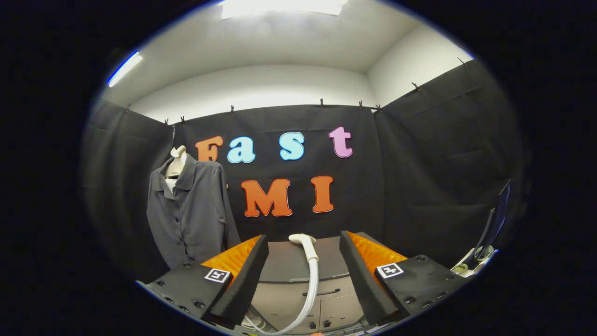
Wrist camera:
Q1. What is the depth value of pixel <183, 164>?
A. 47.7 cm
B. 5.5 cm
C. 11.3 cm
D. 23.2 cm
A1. A

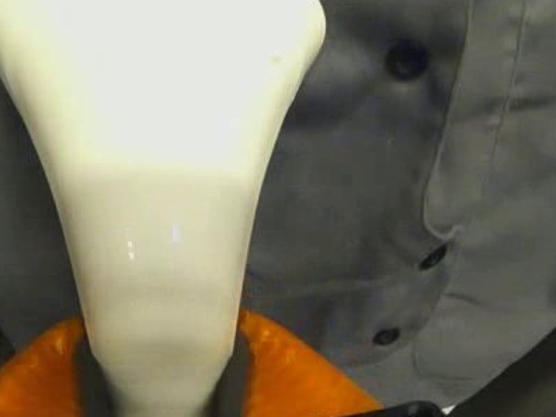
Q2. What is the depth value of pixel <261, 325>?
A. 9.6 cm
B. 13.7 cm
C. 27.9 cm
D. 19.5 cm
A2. B

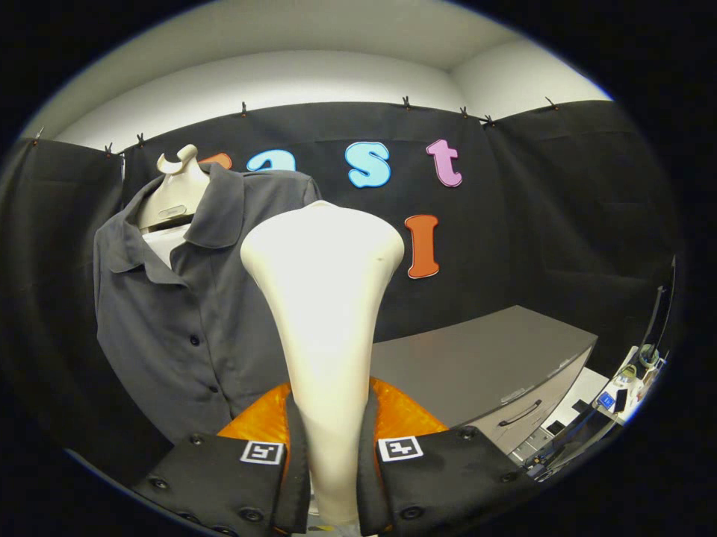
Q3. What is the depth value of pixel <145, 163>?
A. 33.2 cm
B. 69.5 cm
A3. B

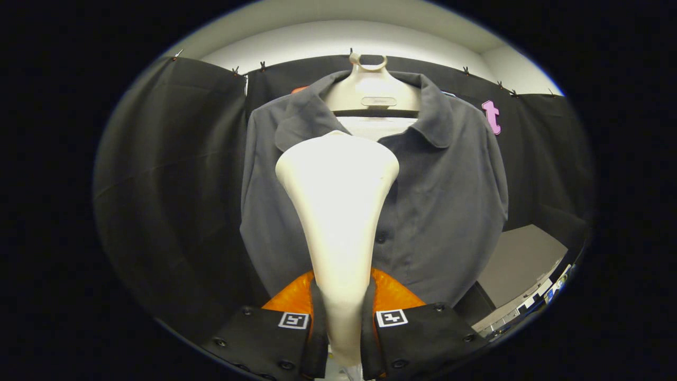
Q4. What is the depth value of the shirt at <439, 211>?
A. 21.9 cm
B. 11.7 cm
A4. A

